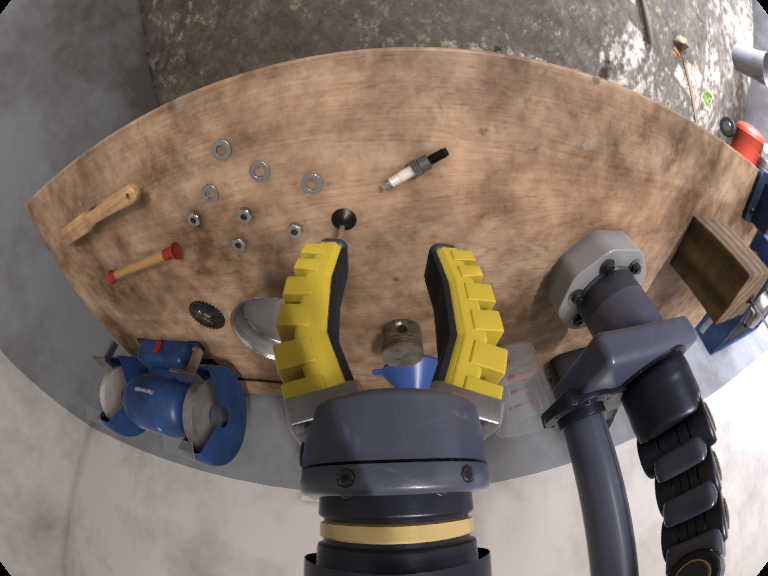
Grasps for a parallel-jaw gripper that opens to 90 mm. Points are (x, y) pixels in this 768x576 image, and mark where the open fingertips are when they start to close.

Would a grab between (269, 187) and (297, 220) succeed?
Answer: No

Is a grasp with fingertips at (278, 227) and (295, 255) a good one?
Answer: No

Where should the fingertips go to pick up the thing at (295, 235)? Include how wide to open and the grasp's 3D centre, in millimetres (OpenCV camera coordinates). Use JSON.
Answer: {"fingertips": [[286, 212], [303, 243]], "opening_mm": 44, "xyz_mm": [-100, -67, 305]}

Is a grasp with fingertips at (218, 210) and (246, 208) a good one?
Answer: No

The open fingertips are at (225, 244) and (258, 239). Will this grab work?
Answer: Yes

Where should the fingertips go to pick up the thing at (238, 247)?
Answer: [[227, 242], [254, 242]]

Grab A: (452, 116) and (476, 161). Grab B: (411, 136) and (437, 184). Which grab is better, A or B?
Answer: B

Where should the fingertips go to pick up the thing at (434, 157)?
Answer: [[404, 150], [422, 182]]

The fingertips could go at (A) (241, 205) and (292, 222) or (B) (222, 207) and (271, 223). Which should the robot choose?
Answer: B

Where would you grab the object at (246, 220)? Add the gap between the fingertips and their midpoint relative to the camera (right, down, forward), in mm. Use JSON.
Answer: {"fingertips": [[232, 203], [260, 224]], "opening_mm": 41, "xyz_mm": [-155, -84, 289]}

